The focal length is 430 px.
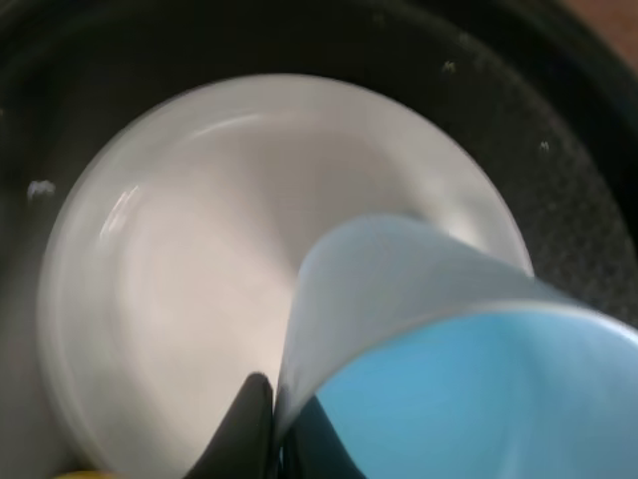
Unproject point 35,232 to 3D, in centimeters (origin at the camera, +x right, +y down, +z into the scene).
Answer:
(-13.1, -0.3, 18.6)

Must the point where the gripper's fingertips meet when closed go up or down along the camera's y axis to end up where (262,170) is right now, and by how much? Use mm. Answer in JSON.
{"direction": "up", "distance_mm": 62}

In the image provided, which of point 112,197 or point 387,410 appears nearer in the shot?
point 387,410

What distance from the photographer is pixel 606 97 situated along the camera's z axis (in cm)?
16.1

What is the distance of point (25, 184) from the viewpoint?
18.4 centimetres

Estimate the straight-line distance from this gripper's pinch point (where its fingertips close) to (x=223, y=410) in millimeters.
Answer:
104

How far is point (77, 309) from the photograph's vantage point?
0.172m

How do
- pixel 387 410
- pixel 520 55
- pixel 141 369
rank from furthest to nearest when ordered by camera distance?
1. pixel 141 369
2. pixel 520 55
3. pixel 387 410

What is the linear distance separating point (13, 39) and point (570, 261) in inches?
9.65

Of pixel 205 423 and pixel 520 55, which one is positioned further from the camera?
pixel 205 423

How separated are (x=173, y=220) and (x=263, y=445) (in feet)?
0.426

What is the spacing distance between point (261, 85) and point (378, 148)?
5.2 cm

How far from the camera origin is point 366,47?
0.171m

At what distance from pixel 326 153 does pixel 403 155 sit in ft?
0.098

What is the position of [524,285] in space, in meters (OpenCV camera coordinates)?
(0.072, 0.016, 0.159)

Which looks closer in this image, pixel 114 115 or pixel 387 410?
pixel 387 410

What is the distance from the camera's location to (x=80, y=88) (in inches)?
7.06

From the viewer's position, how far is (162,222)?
176 millimetres

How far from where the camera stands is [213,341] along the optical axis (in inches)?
7.20

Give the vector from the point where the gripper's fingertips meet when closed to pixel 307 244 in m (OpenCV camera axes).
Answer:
(0.005, -0.033, 0.081)

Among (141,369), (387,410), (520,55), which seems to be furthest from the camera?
(141,369)

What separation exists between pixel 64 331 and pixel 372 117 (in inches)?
6.06

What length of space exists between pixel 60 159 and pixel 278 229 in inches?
4.12

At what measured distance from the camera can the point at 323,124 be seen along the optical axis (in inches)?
6.72

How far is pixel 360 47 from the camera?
172 mm

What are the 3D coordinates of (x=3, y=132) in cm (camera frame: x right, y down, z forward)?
(-14.5, -4.9, 18.2)

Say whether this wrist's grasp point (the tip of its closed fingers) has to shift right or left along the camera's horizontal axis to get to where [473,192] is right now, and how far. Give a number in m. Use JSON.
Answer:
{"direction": "right", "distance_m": 0.069}
